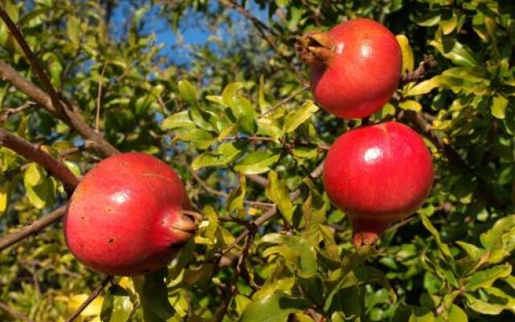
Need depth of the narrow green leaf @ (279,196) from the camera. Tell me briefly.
Along the camera's viewing axis, the narrow green leaf @ (279,196) is 0.636 metres out.
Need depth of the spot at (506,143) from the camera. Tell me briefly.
Along the camera's viewing axis, the spot at (506,143) is 0.875 metres out.
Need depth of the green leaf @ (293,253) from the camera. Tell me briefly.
Along the camera's viewing axis, the green leaf @ (293,253) is 0.558 metres out.
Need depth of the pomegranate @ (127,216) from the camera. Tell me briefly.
Along the camera's viewing axis, the pomegranate @ (127,216) is 0.516 metres out.
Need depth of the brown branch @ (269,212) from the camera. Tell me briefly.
Along the camera's viewing axis, the brown branch @ (269,212) is 0.678 metres out.
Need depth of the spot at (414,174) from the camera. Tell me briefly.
Along the camera's viewing axis, the spot at (414,174) is 0.541 metres out.
